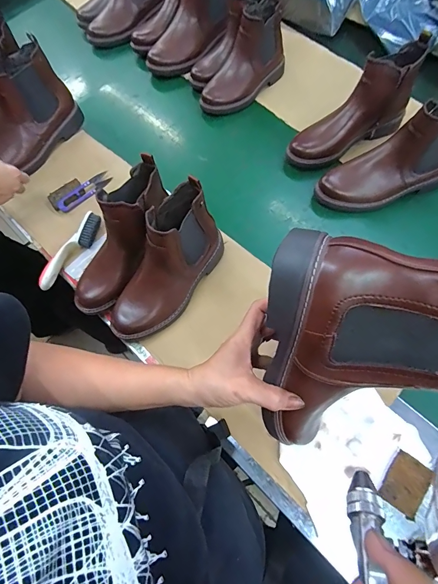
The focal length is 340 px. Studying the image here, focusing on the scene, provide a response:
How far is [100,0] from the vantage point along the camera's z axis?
0.917 meters

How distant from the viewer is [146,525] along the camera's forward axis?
26.1cm

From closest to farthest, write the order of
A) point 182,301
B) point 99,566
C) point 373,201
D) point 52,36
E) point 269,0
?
point 99,566 → point 182,301 → point 373,201 → point 269,0 → point 52,36

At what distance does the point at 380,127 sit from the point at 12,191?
71.9cm

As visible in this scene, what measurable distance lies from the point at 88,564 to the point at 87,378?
0.613 ft

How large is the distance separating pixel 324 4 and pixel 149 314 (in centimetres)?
88.0

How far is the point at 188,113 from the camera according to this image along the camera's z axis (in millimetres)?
802

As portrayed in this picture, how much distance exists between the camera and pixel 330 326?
0.283 meters

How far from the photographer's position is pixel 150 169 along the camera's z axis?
0.512 metres

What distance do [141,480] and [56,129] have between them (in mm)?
722

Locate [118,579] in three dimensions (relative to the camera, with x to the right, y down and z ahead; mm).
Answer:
(-57, 164, 192)

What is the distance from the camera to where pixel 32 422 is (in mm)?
220

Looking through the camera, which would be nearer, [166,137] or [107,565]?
[107,565]

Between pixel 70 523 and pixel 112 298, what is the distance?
1.299ft

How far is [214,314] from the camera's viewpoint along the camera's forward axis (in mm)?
560

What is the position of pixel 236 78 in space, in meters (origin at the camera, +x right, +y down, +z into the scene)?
(0.040, -0.485, 0.771)

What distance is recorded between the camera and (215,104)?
30.53 inches

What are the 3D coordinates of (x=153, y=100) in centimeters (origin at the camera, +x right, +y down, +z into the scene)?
(-16.3, -47.4, 83.6)

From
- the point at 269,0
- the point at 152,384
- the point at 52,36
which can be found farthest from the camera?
the point at 52,36

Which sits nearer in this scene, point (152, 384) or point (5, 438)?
point (5, 438)

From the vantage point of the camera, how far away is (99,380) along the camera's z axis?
0.352 meters

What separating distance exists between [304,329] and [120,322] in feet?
1.073

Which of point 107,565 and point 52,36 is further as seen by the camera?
point 52,36
